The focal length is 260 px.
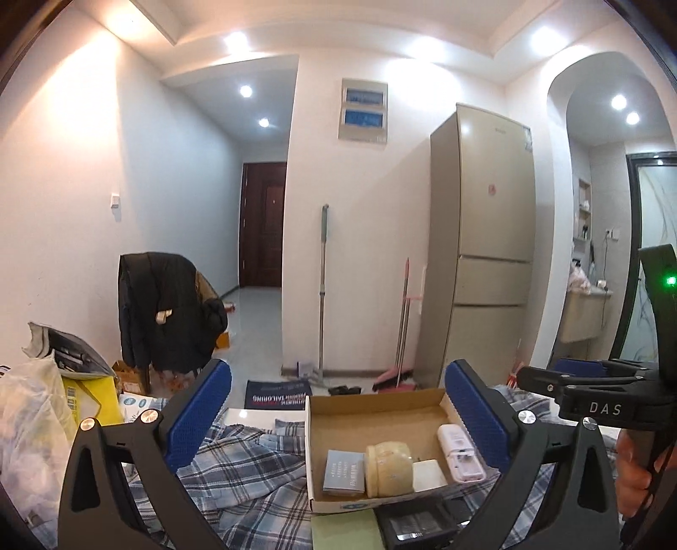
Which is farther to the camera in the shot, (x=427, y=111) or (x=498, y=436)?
(x=427, y=111)

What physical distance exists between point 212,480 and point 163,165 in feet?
8.185

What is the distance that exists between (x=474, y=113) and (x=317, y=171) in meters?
1.013

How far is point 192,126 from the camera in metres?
2.092

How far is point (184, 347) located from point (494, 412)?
1.428 m

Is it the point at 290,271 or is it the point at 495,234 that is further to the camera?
the point at 290,271

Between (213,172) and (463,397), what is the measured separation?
3.556 m

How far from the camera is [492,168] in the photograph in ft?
3.499

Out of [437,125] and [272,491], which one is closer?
[272,491]

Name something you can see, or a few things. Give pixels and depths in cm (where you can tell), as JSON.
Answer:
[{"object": "small grey booklet", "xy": [343, 472], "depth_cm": 25.0}, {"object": "pale green card", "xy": [344, 529]}]

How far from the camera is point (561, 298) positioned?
4.254 feet

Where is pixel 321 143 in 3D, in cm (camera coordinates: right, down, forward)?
(-10.8, -91.5, 149.3)

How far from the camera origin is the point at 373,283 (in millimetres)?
1663

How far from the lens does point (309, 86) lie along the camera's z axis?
139.9 centimetres

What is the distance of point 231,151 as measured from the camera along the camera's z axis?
328.8 centimetres

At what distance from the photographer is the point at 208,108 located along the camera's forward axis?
219.2 centimetres

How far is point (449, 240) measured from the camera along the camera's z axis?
4.201 feet

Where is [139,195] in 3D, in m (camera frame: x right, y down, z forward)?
(-1.583, -0.717, 1.532)
